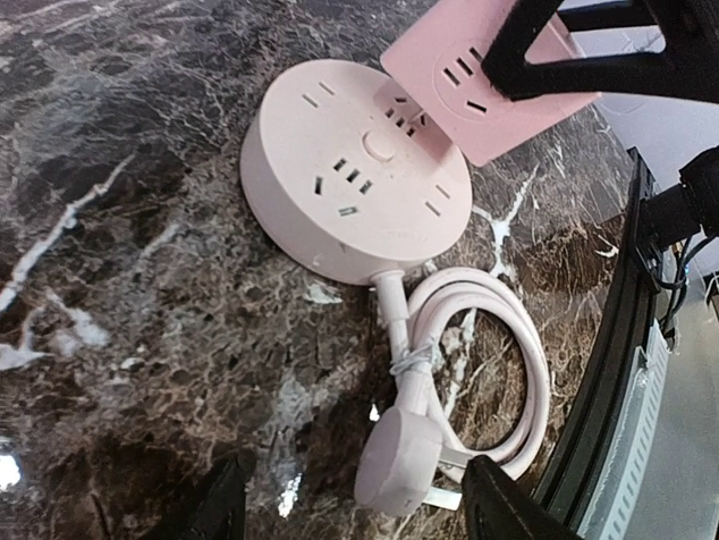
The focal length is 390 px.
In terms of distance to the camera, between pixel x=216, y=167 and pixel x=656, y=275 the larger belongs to pixel x=656, y=275.
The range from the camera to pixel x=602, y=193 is 33.9 centimetres.
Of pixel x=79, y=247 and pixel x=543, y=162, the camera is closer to pixel x=79, y=247.
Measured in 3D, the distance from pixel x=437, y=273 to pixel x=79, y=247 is 14.7 centimetres.
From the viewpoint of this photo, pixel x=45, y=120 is 11.4 centimetres away.
